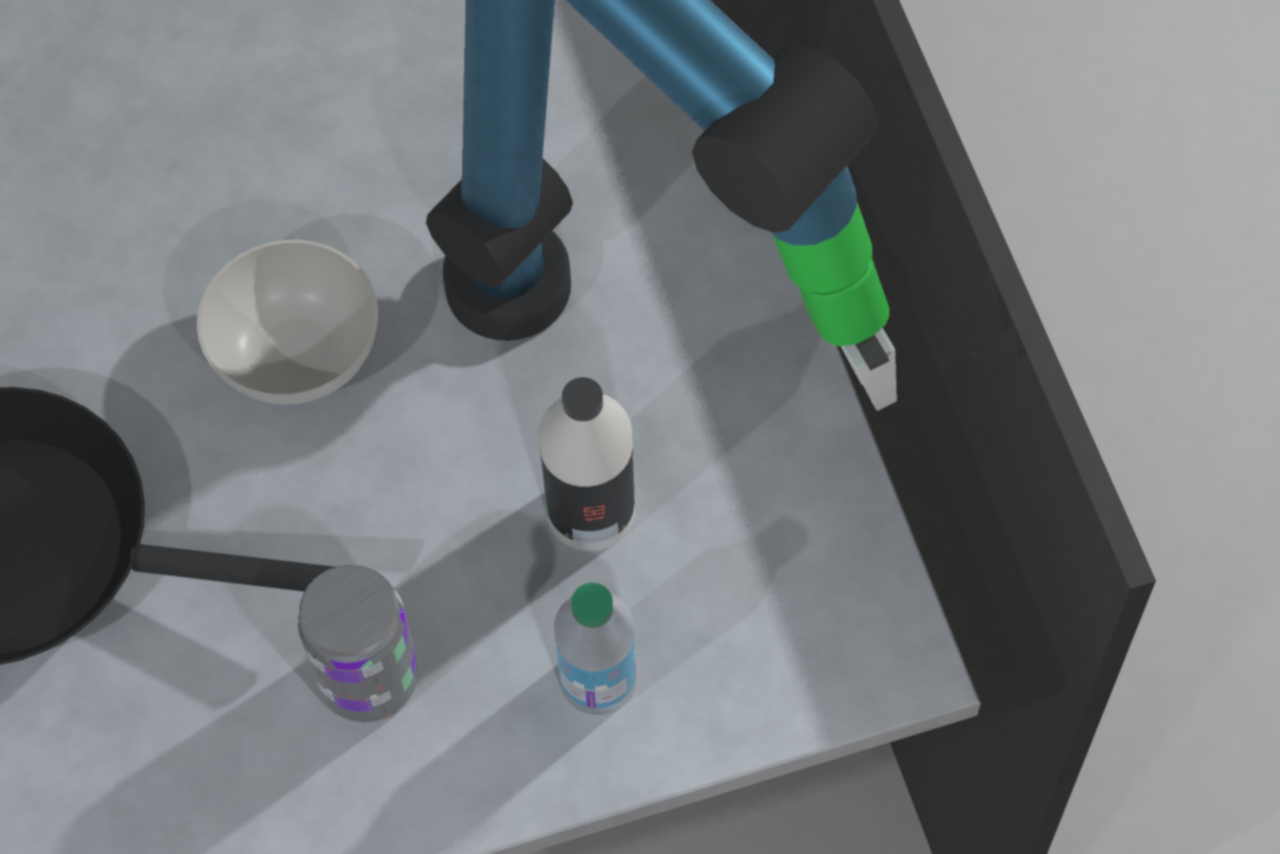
Tell me how far into the scene the bowl @ [288, 321] sits, measured from the camera. (in metres)
Around 2.15 metres

Quick one: depth of the bottle @ [587, 467] (metres)?
Around 1.93 metres

depth from camera for the jar @ [358, 643]
(in metres)
Around 1.88 metres

What's the distance from my viewpoint to the spot at pixel [1119, 88] (metres)?
Around 3.29 metres

Measure the straight-line distance from the jar @ [358, 643] to the bottle @ [587, 467]. (in metres)
Around 0.21 metres

At what distance from the camera does the spot at pixel [314, 847] appear (metres)?
Around 1.95 metres

How far back from the lens is the spot at pixel [251, 301] (metres)?
Around 2.14 metres

Find the distance between the spot at pixel [1071, 772] and the camera. (in metres)
Around 2.20 metres

